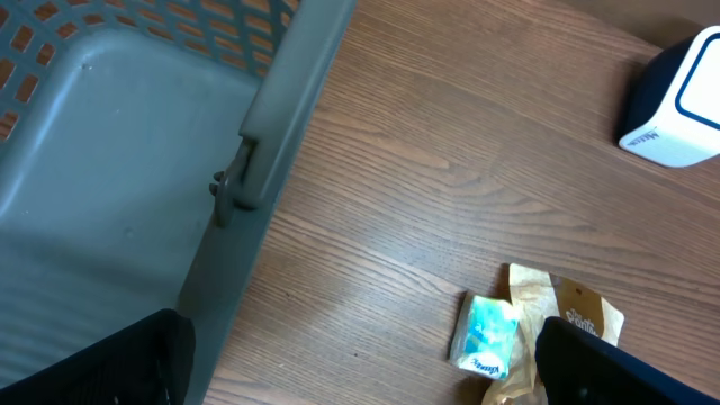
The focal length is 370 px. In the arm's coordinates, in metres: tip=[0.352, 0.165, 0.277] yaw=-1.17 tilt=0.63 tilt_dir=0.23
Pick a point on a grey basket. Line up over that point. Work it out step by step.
Grey basket: pixel (141, 78)
Where the gripper would land: (324, 280)
Offset right in the picture: about -0.196 m
Offset up in the picture: about 0.206 m
Picture right, in the arm's axes = (cos(yaw), sin(yaw)) = (cos(-1.17), sin(-1.17)) = (0.390, -0.921)
Picture up, in the arm's axes = (-sin(yaw), cos(yaw)) = (0.921, 0.390)
Move = offset right * picture right + offset up * picture up = -0.196 * (0.390, -0.921) + 0.206 * (0.921, 0.390) = (0.113, 0.261) m
Target = tip + move = (0.352, 0.165) + (0.113, 0.261) = (0.465, 0.426) m
Length of the move = sqrt(0.113^2 + 0.261^2) = 0.284 m
Lined up before moving (within 0.02 m)? 0.284 >= 0.02, so no
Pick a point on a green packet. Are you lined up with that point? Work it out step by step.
Green packet: pixel (484, 341)
Where the gripper would land: (324, 280)
Offset right in the picture: about 0.152 m
Offset up in the picture: about -0.056 m
Picture right, in the arm's axes = (cos(yaw), sin(yaw)) = (cos(-1.17), sin(-1.17)) = (0.390, -0.921)
Picture up, in the arm's axes = (-sin(yaw), cos(yaw)) = (0.921, 0.390)
Move = offset right * picture right + offset up * picture up = 0.152 * (0.390, -0.921) + (-0.056) * (0.921, 0.390) = (0.008, -0.162) m
Target = tip + move = (0.352, 0.165) + (0.008, -0.162) = (0.360, 0.003) m
Length of the move = sqrt(0.008^2 + (-0.162)^2) = 0.162 m
Lined up (within 0.02 m)? 0.162 >= 0.02, so no
